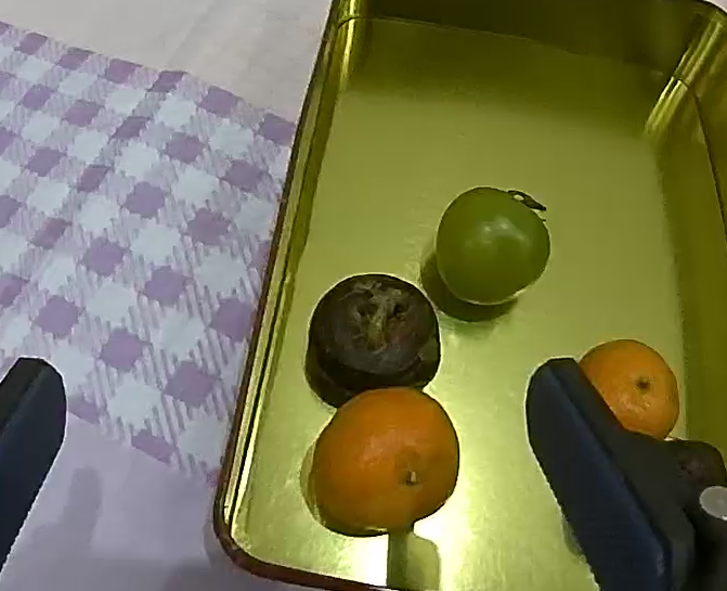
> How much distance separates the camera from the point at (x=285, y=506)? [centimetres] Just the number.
19.1
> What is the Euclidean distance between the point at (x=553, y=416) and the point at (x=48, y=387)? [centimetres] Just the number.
8.1
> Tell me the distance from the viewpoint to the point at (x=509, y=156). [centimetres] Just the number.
25.5
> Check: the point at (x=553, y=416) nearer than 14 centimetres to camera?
yes
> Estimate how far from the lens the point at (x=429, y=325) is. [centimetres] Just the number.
19.9
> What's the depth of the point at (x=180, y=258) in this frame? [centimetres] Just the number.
22.1
